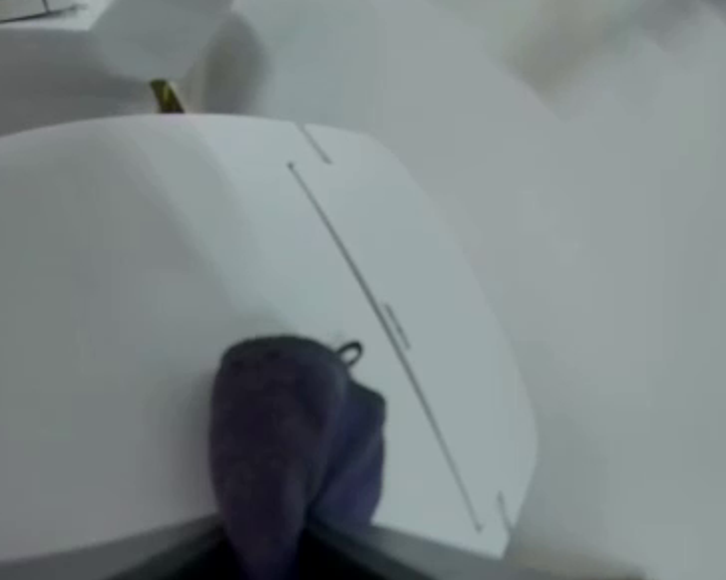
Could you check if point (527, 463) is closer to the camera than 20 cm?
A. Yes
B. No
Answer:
B
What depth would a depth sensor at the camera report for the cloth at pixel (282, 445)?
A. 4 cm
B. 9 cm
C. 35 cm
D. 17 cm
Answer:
B
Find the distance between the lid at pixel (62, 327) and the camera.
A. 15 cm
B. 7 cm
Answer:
B
